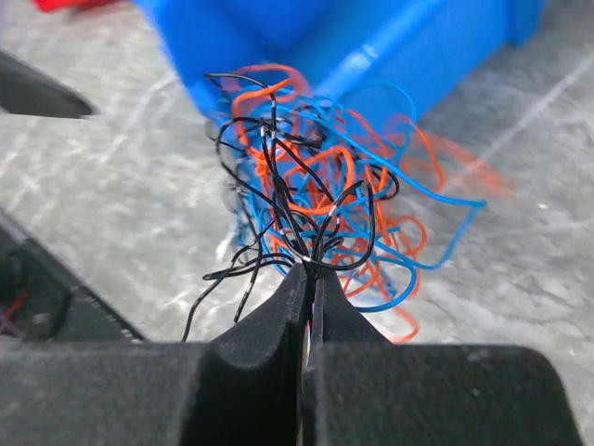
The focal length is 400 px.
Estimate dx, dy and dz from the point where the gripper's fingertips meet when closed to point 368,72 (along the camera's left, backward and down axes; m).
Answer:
(-0.027, -0.038, -0.089)

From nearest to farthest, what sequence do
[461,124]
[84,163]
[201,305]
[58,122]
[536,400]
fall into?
[536,400]
[461,124]
[201,305]
[84,163]
[58,122]

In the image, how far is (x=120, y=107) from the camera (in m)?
0.45

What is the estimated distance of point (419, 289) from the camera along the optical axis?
0.27 m

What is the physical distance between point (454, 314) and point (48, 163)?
48.6 cm

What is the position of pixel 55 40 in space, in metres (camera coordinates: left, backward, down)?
(0.300, -0.521, -0.227)

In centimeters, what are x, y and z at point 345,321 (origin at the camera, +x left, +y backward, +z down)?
(-1.1, -8.9, 2.2)

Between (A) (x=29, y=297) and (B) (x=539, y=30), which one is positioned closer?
(B) (x=539, y=30)

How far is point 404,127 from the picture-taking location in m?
0.28

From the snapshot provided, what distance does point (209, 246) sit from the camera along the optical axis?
0.37 metres

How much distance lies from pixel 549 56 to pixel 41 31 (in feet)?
1.93

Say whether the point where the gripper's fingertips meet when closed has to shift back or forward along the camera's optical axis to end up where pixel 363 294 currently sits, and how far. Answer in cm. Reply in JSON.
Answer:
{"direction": "forward", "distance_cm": 14.1}

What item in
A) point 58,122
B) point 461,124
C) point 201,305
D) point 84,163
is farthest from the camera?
point 58,122

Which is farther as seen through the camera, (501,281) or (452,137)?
(452,137)

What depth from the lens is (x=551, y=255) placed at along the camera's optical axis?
0.23 meters

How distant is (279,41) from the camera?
334 mm

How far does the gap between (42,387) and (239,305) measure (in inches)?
12.52

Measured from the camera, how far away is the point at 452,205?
0.877 ft

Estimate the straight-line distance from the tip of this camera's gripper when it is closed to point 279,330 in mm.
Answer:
66

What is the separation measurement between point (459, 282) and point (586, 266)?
0.243 feet

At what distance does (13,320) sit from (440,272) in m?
0.48

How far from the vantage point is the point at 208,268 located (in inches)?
14.43

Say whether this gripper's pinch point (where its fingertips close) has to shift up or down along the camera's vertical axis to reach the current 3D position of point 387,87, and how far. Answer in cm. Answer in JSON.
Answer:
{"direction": "up", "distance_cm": 9.4}

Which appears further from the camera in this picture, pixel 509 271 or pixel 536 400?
pixel 509 271

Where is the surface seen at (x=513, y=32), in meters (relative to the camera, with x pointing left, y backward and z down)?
(-0.138, -0.243, -0.121)

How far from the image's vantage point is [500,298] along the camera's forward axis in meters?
0.25

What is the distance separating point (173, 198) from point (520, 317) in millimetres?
312
